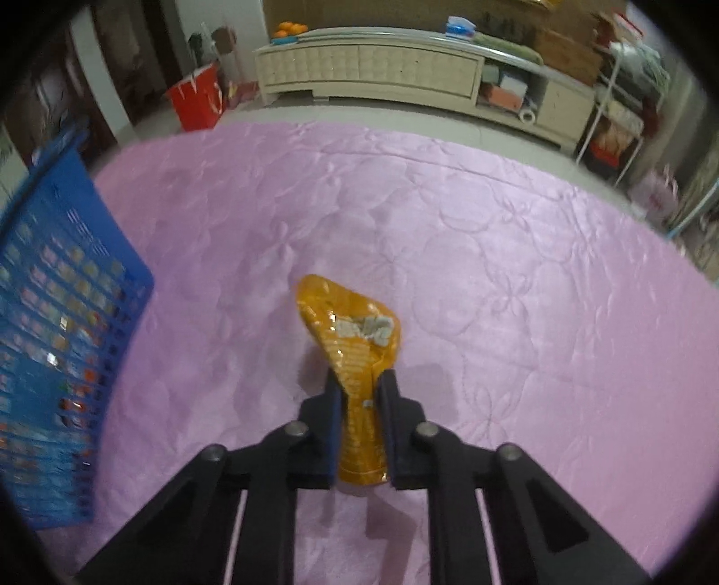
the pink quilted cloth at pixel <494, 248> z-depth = 160 mm
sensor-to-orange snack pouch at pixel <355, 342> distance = 116 mm
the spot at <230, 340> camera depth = 138 mm
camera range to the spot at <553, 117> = 829 mm
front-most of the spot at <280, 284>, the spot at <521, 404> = the spot at <521, 404>
